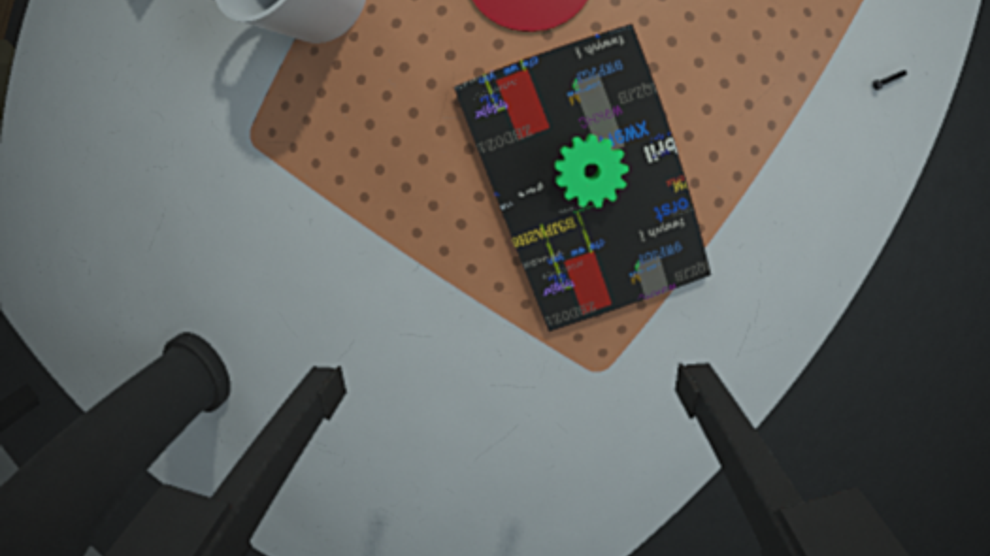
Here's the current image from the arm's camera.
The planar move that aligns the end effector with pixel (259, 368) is 25.8 cm to the left and 14.6 cm down.
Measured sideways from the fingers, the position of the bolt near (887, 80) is 31.0 cm to the right.
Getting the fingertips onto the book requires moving 1.2 cm to the right, 0.7 cm up and 20.6 cm forward.
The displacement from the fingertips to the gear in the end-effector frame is 4.8 cm to the right, 3.0 cm up and 18.5 cm forward.
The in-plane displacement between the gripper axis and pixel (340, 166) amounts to 14.0 cm to the left and 4.2 cm up.
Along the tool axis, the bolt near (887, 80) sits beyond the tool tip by 19.9 cm.
